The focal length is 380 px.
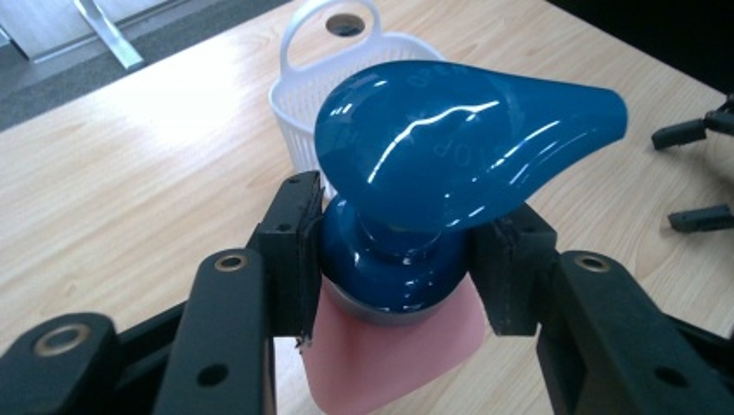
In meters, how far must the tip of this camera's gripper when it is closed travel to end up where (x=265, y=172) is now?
0.267

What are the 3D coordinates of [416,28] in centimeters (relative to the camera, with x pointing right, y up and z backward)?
(6.2, 22.7, -47.3)

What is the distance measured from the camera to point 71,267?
0.985 feet

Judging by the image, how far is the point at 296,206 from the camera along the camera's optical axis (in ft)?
0.301

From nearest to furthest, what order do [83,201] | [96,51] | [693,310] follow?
[693,310], [83,201], [96,51]

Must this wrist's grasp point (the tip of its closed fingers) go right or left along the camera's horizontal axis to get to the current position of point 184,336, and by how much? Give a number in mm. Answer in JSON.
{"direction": "left", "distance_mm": 37}

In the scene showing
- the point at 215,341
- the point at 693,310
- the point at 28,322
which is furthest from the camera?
the point at 693,310

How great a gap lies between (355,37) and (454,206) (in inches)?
17.86

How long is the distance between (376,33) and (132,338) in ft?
0.984

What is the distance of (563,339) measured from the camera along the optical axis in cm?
7.3

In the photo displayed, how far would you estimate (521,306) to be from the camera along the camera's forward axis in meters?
0.084

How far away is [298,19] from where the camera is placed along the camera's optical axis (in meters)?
0.254

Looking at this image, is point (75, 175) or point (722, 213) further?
point (75, 175)

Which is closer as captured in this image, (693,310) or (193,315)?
(193,315)

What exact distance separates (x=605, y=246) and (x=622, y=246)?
1.6 centimetres

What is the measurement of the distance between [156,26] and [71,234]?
1.485 metres

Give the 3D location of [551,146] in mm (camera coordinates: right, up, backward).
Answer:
(32, 11, -64)

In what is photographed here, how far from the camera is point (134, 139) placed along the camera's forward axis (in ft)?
1.211

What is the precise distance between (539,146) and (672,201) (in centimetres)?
38.9

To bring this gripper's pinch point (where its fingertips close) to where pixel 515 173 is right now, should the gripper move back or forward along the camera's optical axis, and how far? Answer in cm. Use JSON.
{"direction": "back", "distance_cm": 4.7}

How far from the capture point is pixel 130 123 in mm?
379

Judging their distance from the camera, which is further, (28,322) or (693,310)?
(693,310)

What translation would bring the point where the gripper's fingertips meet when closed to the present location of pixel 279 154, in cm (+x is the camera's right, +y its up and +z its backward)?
(-9.5, 5.4, -25.3)

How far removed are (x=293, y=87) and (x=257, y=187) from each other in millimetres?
102

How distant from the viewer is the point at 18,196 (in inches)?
13.08

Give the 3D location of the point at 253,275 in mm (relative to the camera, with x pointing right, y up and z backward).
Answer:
(-22, -13, -72)

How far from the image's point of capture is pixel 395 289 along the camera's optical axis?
93mm
